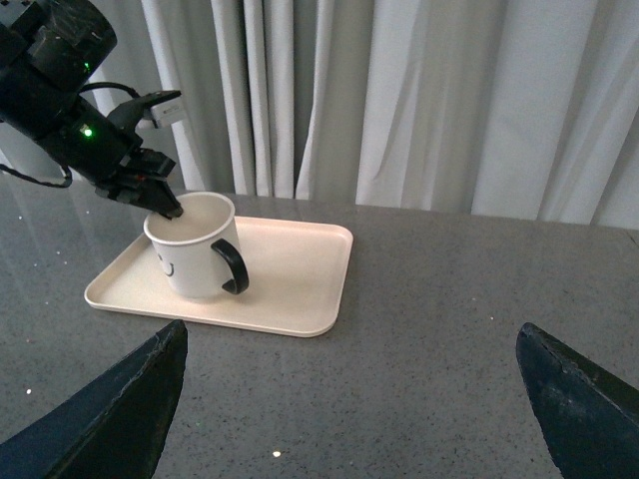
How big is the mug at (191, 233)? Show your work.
Actual size ≈ 12.2 cm
Edges: (184, 195), (205, 298)
Size in the image = √((205 − 184)² + (298 − 195)²) = 105 px
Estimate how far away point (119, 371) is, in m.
0.077
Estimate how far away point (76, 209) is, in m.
0.688
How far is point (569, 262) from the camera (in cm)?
53.8
